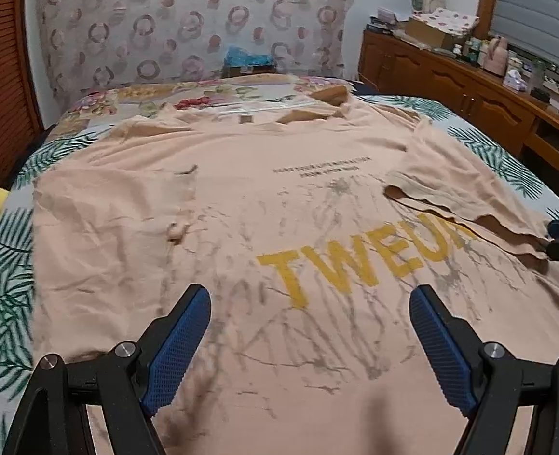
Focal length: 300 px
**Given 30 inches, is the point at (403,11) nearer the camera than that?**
No.

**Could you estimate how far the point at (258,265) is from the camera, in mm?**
190 millimeters.

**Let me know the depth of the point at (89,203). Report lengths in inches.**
8.6 inches.

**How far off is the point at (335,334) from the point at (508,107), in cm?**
141.0 centimeters.

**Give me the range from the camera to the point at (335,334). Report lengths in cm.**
15.8 centimeters.

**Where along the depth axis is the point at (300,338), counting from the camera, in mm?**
156 millimeters.

